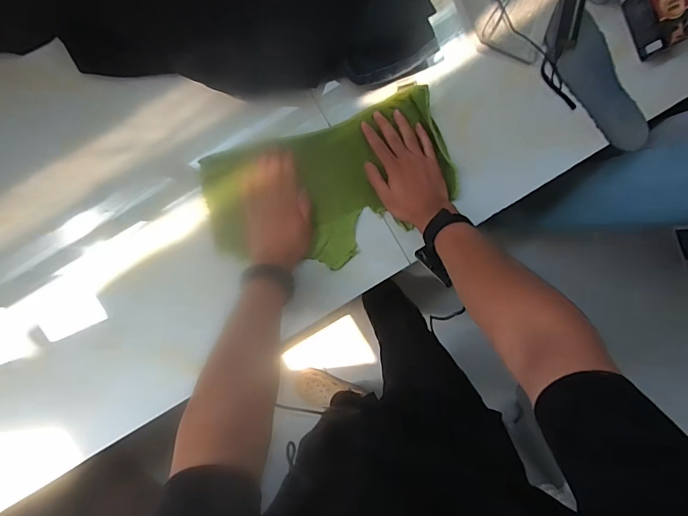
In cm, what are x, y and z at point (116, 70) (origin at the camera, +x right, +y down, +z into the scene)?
(-31.7, -26.0, 53.0)

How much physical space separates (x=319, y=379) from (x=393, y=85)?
43.67 inches

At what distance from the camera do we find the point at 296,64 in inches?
20.95

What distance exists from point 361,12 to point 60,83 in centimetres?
42.6

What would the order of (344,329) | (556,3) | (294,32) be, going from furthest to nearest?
(344,329), (556,3), (294,32)

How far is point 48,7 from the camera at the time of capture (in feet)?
1.642

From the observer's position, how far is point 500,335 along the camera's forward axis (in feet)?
1.291

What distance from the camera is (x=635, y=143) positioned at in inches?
23.79

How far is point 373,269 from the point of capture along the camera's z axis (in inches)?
23.54

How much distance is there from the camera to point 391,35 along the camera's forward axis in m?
0.535

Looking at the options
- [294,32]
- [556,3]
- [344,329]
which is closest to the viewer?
[294,32]

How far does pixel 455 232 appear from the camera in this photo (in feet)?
1.604

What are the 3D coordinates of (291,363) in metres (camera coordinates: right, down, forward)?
(-0.197, 0.388, 1.459)

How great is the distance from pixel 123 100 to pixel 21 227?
0.835 feet

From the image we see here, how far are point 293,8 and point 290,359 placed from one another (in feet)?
3.935

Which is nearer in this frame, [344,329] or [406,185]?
[406,185]

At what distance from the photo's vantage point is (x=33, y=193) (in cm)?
56.2

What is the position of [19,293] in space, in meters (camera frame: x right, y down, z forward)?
(-0.574, 0.062, 0.680)

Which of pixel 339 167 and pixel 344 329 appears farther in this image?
pixel 344 329

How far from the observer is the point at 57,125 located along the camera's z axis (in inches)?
21.23

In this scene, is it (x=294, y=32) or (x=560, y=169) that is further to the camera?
(x=560, y=169)

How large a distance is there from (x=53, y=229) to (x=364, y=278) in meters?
0.508

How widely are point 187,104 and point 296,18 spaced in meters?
0.194
